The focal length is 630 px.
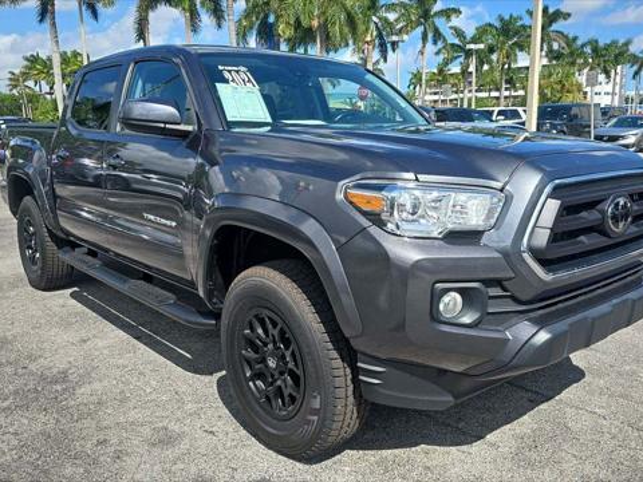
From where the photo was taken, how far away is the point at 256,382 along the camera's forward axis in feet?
9.69

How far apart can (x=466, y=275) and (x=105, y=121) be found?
302 centimetres

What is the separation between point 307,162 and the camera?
2568 millimetres

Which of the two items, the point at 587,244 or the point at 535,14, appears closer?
the point at 587,244

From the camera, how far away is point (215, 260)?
10.3ft

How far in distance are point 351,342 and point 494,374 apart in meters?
0.55

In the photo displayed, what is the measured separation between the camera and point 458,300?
88.6 inches

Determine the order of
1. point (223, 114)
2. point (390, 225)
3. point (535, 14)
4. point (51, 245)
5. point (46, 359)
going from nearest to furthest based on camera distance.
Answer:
1. point (390, 225)
2. point (223, 114)
3. point (46, 359)
4. point (51, 245)
5. point (535, 14)

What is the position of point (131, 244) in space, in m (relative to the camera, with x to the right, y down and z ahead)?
(-1.17, 0.02, 3.88)

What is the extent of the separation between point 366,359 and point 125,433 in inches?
55.4

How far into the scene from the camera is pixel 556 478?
2632 millimetres

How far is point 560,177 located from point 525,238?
1.06 feet

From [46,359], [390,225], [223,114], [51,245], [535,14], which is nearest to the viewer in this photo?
[390,225]

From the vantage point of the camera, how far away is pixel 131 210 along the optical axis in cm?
376

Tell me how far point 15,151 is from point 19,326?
5.92 ft

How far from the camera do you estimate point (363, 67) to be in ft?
14.8

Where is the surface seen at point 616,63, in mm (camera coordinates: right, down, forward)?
(36505, -21934, 76758)

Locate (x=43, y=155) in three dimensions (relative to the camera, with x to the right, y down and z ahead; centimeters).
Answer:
(-224, -69, 509)

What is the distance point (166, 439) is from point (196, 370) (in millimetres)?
828

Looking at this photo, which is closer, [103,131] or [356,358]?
[356,358]

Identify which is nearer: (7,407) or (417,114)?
(7,407)

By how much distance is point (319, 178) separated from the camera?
8.13 feet

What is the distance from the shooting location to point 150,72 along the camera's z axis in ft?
12.8
